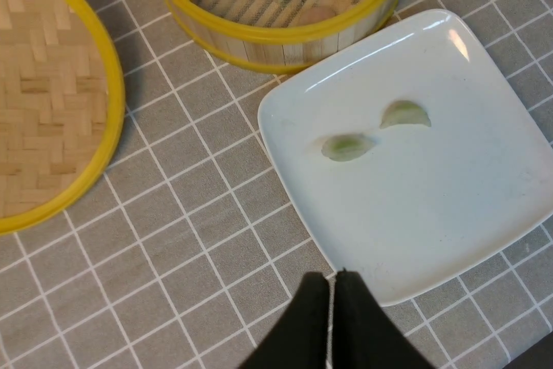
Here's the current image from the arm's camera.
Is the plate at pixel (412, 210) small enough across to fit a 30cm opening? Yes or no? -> Yes
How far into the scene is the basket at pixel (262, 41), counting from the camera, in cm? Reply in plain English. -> The basket at pixel (262, 41) appears at a camera distance of 41cm.
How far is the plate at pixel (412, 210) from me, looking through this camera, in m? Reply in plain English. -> Seen from the camera, the plate at pixel (412, 210) lies at a depth of 0.44m.
